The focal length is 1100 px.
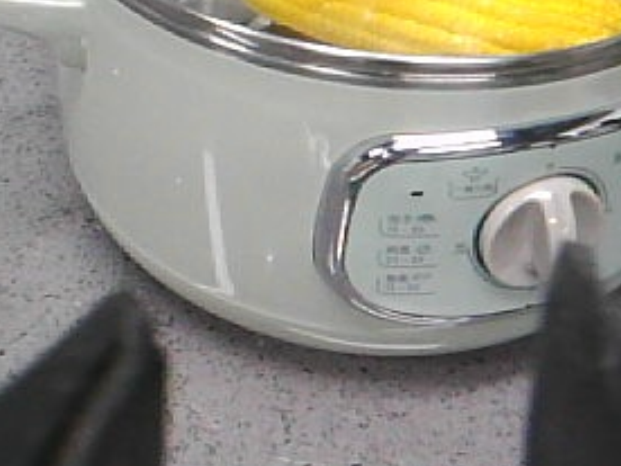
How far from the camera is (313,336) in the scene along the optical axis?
359 millimetres

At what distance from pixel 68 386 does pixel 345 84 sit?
0.654 feet

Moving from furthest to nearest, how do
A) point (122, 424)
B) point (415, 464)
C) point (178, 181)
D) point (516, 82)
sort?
point (415, 464)
point (178, 181)
point (516, 82)
point (122, 424)

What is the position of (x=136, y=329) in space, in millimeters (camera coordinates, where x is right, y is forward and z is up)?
(-18, 115, -10)

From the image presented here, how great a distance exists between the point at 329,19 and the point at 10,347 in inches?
6.39

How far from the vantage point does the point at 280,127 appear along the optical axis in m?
0.303

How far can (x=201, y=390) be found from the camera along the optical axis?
380 millimetres

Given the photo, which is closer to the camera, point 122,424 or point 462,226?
point 122,424

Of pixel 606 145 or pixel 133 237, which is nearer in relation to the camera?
pixel 606 145

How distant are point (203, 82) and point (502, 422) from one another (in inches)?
6.15

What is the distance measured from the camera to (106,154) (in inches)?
14.18

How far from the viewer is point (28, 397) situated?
3.85 inches

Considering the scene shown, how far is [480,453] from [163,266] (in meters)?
0.120

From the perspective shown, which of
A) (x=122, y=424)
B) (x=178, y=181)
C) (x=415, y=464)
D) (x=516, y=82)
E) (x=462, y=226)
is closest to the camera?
(x=122, y=424)

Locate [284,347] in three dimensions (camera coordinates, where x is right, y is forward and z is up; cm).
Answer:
(-0.9, 39.4, -4.0)

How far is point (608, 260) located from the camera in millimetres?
342

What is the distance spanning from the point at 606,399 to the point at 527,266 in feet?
0.735

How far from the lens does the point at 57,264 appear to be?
41.8 centimetres

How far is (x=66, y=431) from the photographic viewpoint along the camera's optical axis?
95 millimetres

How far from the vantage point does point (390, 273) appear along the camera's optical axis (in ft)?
1.066

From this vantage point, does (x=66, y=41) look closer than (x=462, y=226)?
No

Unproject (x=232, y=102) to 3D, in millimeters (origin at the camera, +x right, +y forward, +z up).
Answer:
(-21, 304, 36)

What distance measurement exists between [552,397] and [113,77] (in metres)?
0.238
